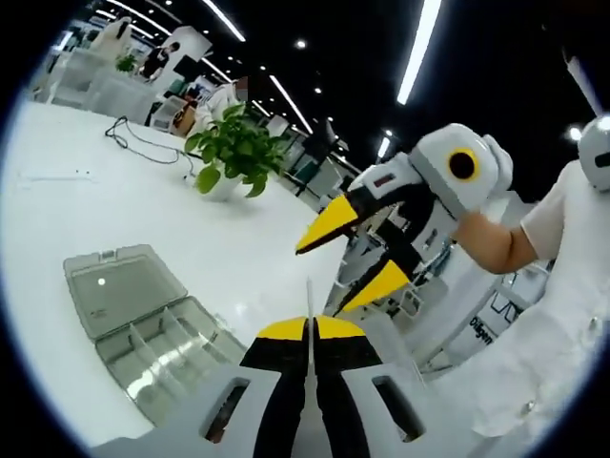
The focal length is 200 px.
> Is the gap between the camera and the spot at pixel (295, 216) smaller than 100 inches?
Yes.
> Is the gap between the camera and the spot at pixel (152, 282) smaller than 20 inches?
Yes.
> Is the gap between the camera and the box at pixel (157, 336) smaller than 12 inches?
Yes.
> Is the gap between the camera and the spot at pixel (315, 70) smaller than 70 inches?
No.
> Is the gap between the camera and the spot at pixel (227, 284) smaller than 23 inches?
Yes.
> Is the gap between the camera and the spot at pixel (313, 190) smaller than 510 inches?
Yes.
